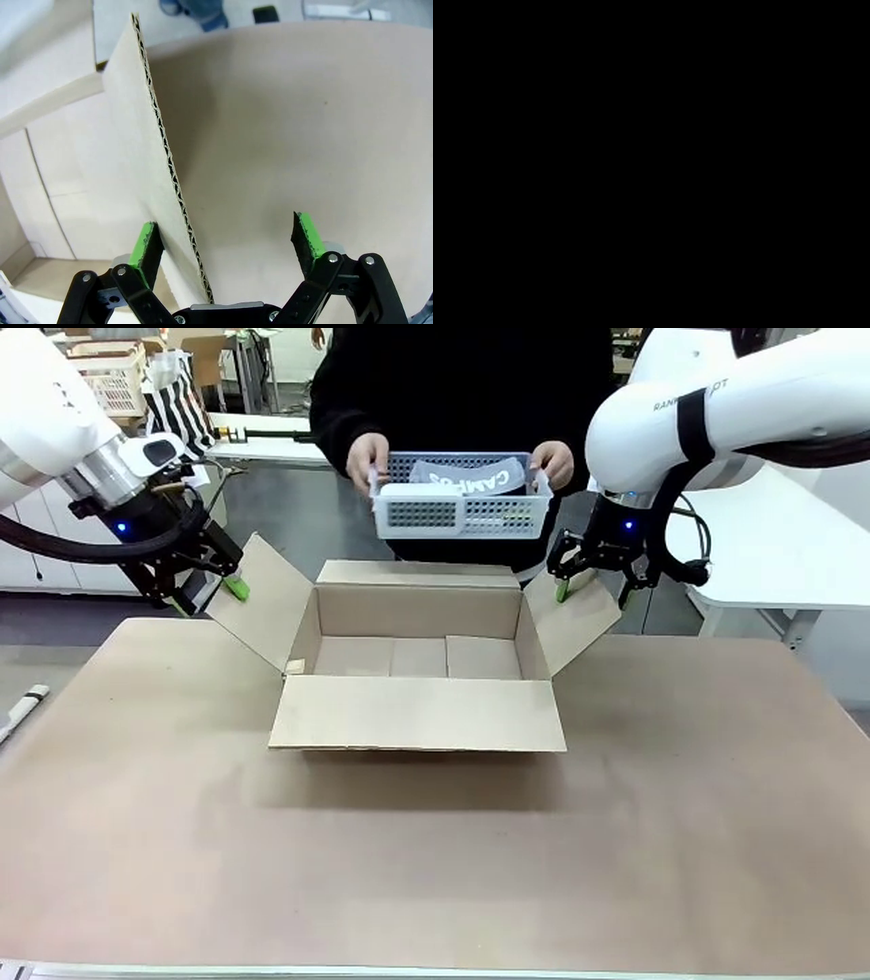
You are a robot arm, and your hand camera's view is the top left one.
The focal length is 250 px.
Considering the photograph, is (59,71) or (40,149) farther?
(40,149)

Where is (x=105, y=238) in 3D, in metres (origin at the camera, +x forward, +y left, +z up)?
(0.338, 0.169, -0.107)

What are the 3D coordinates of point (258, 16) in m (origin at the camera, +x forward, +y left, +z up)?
(0.231, -0.046, 0.166)

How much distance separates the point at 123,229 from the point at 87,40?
257 millimetres

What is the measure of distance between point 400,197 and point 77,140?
453 mm

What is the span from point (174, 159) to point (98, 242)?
0.19m

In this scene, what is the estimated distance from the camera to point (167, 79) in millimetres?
262

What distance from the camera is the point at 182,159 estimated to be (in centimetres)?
29.0

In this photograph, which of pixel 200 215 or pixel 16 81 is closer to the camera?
pixel 16 81

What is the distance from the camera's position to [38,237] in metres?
0.36

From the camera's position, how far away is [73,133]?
0.29 meters

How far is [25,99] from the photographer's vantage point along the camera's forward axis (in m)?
0.17

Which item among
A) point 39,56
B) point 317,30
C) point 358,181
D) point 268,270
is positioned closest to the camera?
point 39,56

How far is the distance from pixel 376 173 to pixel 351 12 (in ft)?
0.67

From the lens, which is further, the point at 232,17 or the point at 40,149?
the point at 40,149

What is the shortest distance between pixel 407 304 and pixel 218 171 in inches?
19.73

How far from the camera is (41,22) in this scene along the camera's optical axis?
0.499ft

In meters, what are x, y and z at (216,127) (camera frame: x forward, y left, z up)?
(0.274, 0.001, 0.046)

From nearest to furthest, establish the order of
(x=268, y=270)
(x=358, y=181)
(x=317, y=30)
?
(x=317, y=30) < (x=358, y=181) < (x=268, y=270)

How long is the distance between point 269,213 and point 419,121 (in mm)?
242

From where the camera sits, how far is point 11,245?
1.071ft

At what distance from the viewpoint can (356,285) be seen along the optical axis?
0.09m

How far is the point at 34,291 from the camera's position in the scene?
28.3 centimetres
